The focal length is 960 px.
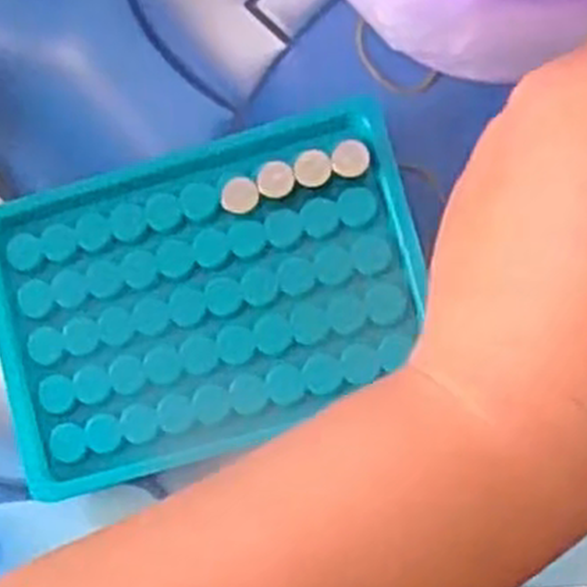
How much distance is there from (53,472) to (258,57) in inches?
5.81

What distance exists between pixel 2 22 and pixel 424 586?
0.784 ft

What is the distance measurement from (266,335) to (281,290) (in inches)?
0.59

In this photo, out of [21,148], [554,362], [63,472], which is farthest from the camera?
[21,148]

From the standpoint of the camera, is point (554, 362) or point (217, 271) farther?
point (217, 271)

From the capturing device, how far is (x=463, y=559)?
0.188 m

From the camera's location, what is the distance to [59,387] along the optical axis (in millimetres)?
292

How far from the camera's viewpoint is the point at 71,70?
0.324 meters

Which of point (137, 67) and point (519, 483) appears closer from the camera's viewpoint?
point (519, 483)

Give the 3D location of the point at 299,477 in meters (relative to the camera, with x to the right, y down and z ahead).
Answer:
(0.001, 0.038, 0.198)

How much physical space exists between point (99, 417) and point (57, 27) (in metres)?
0.134

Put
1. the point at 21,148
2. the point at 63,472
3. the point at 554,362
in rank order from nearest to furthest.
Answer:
the point at 554,362
the point at 63,472
the point at 21,148

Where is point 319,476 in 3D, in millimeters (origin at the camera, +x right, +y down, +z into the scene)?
(5, 38, 197)

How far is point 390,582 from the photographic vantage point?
185 millimetres

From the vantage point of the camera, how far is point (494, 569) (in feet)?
0.628

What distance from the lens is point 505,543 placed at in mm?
189

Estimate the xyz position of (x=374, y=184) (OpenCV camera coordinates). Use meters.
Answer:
(0.024, -0.032, 0.297)

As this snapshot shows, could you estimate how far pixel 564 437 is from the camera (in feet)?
0.603

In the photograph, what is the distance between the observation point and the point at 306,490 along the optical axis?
0.194m

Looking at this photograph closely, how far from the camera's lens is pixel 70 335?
295 mm

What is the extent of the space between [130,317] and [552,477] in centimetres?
15.1

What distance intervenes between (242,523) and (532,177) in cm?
8.9

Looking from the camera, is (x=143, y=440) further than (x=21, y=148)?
No
